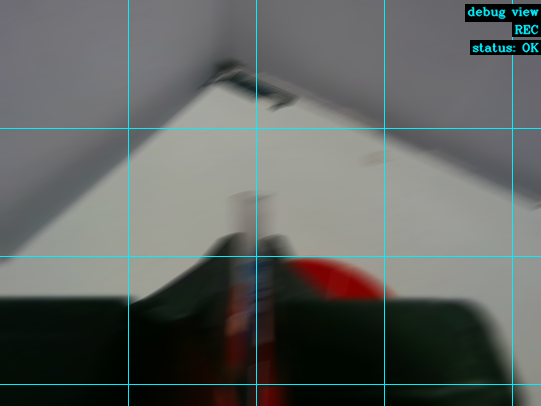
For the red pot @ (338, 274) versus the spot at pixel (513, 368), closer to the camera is the red pot @ (338, 274).
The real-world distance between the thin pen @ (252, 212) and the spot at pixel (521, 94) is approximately 440 mm.
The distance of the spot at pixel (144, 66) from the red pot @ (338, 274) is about 352 mm.
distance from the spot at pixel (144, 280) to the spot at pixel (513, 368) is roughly 367 mm
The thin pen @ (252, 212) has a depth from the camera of 147 mm.
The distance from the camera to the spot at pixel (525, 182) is 480 mm.
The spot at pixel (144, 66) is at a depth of 418 mm.
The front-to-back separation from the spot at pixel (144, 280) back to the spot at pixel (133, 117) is 121 mm.
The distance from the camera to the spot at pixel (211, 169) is 414 mm.
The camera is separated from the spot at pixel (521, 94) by 408 mm.
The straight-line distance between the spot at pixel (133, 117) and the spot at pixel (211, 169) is 134 mm.
